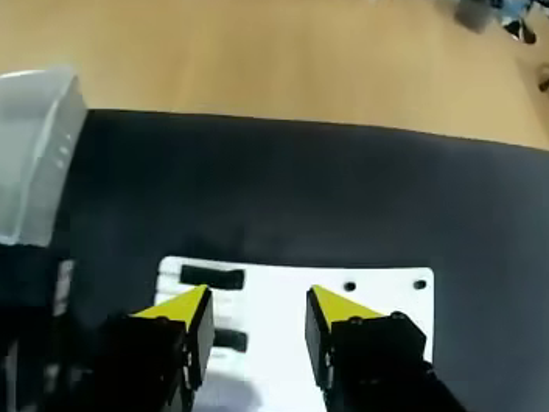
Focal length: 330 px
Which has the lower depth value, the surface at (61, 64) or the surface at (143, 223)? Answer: the surface at (143, 223)
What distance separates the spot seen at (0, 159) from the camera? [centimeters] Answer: 38.9 centimetres
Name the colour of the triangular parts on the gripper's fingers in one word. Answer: Yellow
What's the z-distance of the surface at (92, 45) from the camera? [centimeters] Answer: 144.7 centimetres
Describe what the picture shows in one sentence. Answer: A two-fingered gripper is held over a white panel with dark holes and slots on a dark surface, with a translucent plastic container at the left and a light brown surface beyond.
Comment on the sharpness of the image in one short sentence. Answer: The image is somewhat soft and blurry, with little fine detail.
